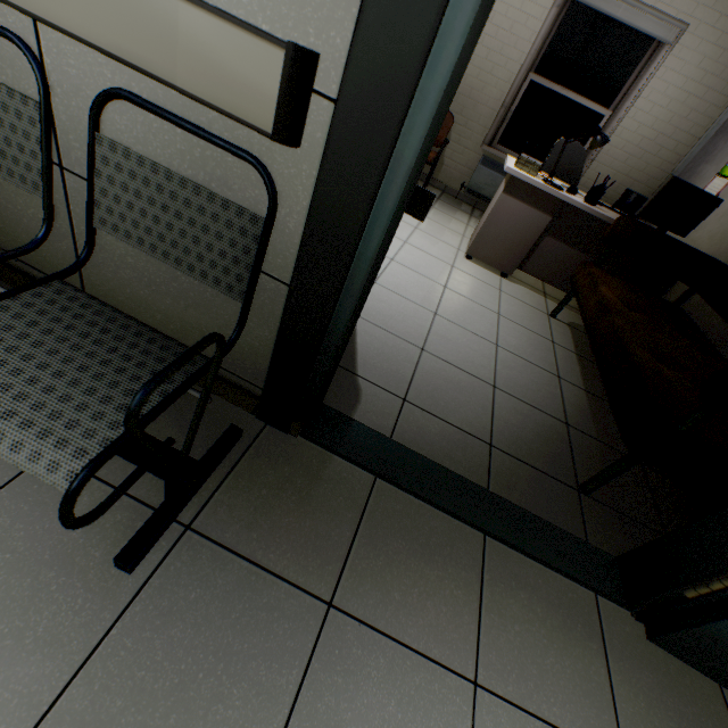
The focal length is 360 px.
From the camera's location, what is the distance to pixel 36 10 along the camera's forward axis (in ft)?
2.78

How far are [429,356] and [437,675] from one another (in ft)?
5.01

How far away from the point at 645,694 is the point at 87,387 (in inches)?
78.5

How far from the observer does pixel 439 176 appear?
17.3 ft

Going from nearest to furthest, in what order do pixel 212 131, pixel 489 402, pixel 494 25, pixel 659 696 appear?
pixel 212 131
pixel 659 696
pixel 489 402
pixel 494 25

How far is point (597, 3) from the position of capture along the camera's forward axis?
387cm

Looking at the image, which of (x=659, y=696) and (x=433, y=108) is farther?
(x=659, y=696)

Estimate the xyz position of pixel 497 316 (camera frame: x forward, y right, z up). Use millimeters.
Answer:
(2994, 1099, 388)

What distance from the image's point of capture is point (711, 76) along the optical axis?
3.93 meters

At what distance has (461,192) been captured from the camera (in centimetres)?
529

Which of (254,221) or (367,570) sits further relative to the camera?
(367,570)

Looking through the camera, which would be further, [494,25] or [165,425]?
[494,25]

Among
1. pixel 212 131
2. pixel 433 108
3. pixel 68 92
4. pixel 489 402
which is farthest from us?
pixel 489 402

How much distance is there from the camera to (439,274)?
3.19 meters

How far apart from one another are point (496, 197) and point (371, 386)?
265 centimetres

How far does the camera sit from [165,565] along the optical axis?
1.04 meters

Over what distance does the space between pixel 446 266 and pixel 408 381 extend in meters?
1.77

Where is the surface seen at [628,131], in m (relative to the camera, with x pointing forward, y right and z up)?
(4.38, 3.18, 2.80)

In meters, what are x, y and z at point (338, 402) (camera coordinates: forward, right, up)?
(1.72, -0.12, -0.18)

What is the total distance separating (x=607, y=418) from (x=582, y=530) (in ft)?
3.58

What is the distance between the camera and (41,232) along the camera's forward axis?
3.59 ft

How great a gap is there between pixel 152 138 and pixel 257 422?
1.00 metres

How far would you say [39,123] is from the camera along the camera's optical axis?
0.97m
